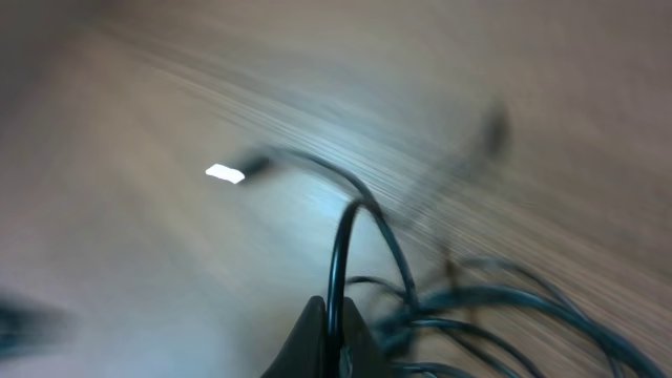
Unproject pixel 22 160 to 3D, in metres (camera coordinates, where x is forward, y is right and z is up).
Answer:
(0.437, -0.402, 0.037)

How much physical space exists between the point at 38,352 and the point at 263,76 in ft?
1.00

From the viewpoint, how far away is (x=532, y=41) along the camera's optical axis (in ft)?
0.76

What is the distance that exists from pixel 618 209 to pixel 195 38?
433 millimetres

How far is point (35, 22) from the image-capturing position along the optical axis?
537mm

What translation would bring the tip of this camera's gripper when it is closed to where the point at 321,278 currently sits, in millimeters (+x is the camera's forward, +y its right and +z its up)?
(120, -7, -22)

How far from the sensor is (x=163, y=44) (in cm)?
43.1

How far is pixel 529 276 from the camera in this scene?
0.569ft

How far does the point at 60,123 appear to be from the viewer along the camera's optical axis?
17.38 inches

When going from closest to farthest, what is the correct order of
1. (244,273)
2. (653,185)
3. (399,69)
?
(653,185) < (244,273) < (399,69)

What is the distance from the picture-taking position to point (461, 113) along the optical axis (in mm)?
229

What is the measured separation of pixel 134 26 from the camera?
19.16 inches

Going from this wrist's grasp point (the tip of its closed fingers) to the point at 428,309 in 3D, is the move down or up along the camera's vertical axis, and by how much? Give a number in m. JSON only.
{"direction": "down", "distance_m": 0.031}

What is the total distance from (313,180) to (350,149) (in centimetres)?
3.5

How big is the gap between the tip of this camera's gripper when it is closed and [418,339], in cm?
10.7

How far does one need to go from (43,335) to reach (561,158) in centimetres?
41.0

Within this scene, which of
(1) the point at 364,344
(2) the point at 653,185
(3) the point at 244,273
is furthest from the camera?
(3) the point at 244,273

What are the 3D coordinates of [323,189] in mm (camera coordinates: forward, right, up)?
(244, -6, -1)

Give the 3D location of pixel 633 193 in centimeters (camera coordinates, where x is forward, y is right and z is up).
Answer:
(17.3, 15.4, -0.3)

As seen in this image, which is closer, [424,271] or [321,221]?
[424,271]

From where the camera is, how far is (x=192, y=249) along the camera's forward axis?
0.27 metres

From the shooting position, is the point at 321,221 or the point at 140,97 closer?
the point at 321,221

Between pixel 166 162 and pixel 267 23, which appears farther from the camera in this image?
pixel 267 23

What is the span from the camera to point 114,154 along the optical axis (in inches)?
14.28

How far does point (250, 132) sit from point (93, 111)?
26.2cm

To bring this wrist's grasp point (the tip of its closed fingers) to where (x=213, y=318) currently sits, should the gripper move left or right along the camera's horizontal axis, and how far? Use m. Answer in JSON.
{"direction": "left", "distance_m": 0.081}

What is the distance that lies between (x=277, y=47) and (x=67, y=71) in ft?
1.26
